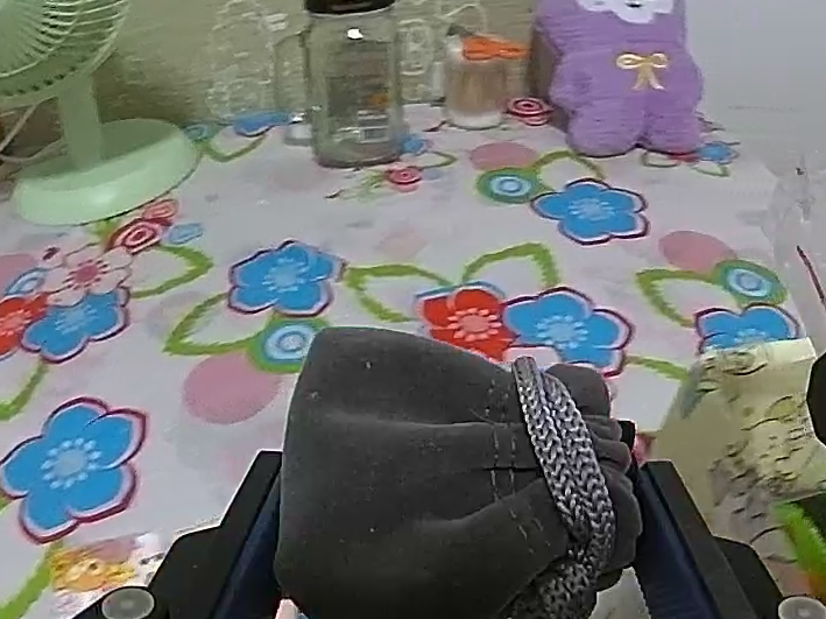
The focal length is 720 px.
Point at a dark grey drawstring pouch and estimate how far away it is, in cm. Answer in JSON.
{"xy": [423, 528], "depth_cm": 9.4}
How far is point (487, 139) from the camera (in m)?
0.605
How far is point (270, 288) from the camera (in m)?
0.430
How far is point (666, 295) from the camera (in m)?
0.422
